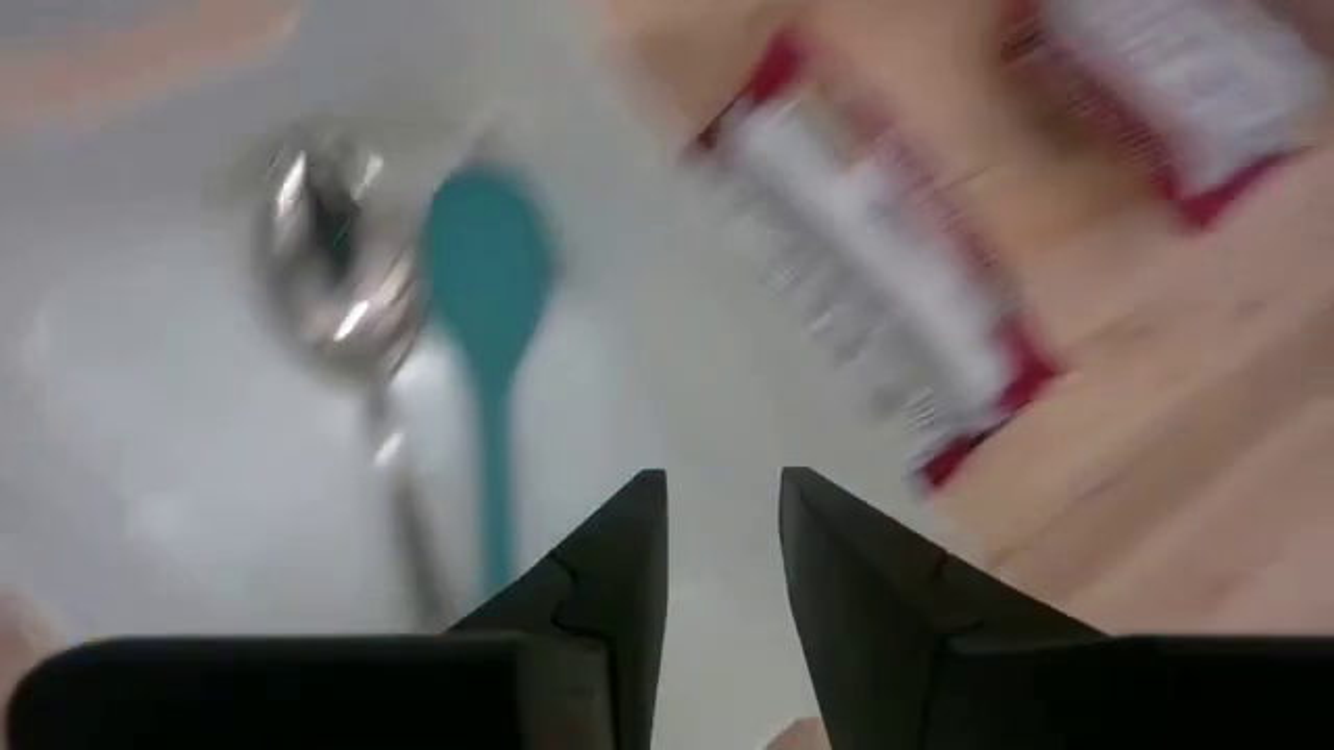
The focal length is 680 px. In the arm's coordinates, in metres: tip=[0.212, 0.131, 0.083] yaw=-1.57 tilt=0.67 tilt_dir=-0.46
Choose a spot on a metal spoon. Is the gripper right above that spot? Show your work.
Metal spoon: pixel (342, 248)
Spot straight below the gripper: (597, 521)
Offset right in the image: about -0.075 m
Offset up in the image: about 0.073 m
Image right, in the arm's axes = (cos(yaw), sin(yaw)) = (cos(-1.57), sin(-1.57)) = (0.001, -1.000)
Image up, in the arm's axes = (-sin(yaw), cos(yaw)) = (1.000, 0.001)
Move = offset right * image right + offset up * image up = -0.075 * (0.001, -1.000) + 0.073 * (1.000, 0.001) = (0.073, 0.075) m
New position = tip + move = (0.212, 0.131) + (0.073, 0.075) = (0.285, 0.206) m
Length of the move = sqrt(0.073^2 + 0.075^2) = 0.105 m
Lined up (within 0.02 m)? 0.105 >= 0.02, so no
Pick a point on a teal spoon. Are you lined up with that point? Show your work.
Teal spoon: pixel (486, 271)
Spot straight below the gripper: (597, 521)
Offset right in the image: about -0.036 m
Offset up in the image: about 0.071 m
Image right, in the arm's axes = (cos(yaw), sin(yaw)) = (cos(-1.57), sin(-1.57)) = (0.001, -1.000)
Image up, in the arm's axes = (-sin(yaw), cos(yaw)) = (1.000, 0.001)
Move = offset right * image right + offset up * image up = -0.036 * (0.001, -1.000) + 0.071 * (1.000, 0.001) = (0.071, 0.036) m
New position = tip + move = (0.212, 0.131) + (0.071, 0.036) = (0.283, 0.167) m
Length of the move = sqrt(0.071^2 + 0.036^2) = 0.080 m
Lined up (within 0.02 m)? 0.080 >= 0.02, so no
